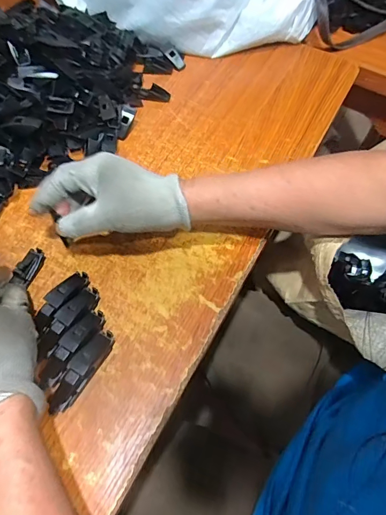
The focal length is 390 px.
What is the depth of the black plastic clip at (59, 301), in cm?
37.6
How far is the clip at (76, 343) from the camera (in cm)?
35.4
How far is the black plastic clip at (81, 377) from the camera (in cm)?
34.6
